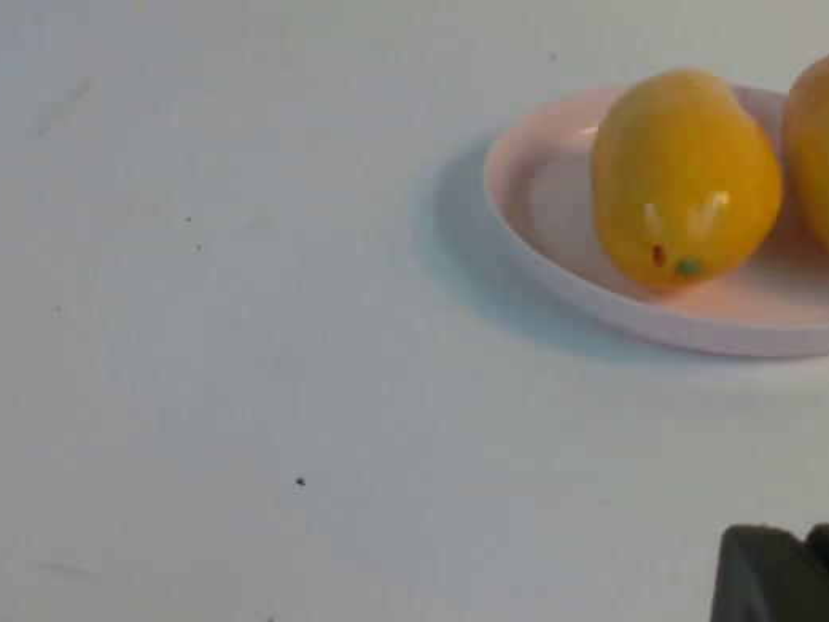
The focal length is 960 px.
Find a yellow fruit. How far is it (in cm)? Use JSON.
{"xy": [684, 167], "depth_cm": 31.5}
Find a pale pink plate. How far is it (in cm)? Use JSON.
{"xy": [794, 301], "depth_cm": 34.9}
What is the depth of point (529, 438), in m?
0.30
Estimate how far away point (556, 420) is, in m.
0.30
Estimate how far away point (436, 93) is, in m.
0.48
